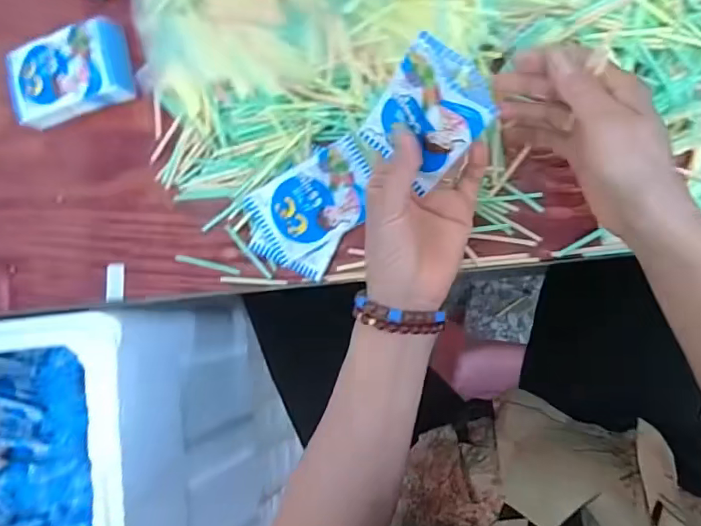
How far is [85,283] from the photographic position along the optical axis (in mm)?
518

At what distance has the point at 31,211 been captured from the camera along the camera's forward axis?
0.539m

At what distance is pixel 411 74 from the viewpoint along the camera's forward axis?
0.304 metres

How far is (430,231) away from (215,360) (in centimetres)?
36.6

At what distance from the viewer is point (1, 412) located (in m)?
0.609

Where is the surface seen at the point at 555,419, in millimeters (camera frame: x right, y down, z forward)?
(182, 138, 431)

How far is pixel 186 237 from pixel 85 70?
0.177 metres

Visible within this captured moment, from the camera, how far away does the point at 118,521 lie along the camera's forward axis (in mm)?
470

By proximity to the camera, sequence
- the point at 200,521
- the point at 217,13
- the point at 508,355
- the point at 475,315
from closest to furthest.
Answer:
1. the point at 217,13
2. the point at 200,521
3. the point at 508,355
4. the point at 475,315

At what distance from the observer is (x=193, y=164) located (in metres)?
0.486

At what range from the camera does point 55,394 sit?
0.635m

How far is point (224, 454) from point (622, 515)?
430 millimetres

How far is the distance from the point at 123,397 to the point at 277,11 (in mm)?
353

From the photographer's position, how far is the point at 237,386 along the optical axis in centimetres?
65.3

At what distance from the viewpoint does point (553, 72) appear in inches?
11.86

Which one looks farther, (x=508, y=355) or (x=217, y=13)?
(x=508, y=355)

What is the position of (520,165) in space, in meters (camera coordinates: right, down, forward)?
(0.140, -0.080, 0.402)

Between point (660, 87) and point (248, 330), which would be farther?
point (248, 330)

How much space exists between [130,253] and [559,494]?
16.81 inches

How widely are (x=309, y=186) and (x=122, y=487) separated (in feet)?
1.000

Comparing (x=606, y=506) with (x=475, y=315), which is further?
(x=475, y=315)

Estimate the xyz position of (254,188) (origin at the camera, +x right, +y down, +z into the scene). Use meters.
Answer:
(-0.078, -0.064, 0.453)

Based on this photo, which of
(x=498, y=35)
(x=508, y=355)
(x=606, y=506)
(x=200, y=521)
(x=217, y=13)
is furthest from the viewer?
(x=508, y=355)
